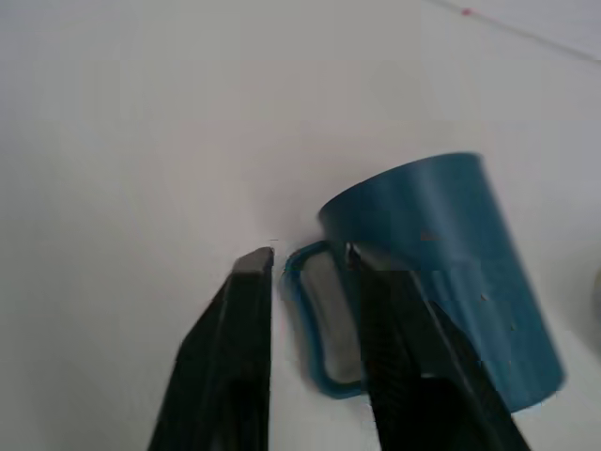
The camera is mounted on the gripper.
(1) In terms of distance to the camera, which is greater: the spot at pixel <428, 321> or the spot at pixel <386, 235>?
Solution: The spot at pixel <386, 235>
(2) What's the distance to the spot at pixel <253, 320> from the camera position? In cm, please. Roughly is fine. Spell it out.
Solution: Seven centimetres
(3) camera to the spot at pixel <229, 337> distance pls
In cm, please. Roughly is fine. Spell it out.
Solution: Six centimetres
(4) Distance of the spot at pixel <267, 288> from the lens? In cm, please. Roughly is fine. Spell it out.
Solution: Eight centimetres
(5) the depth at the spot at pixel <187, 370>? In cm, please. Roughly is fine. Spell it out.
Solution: Six centimetres
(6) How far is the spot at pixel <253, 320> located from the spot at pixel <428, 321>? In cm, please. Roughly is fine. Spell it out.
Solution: Three centimetres
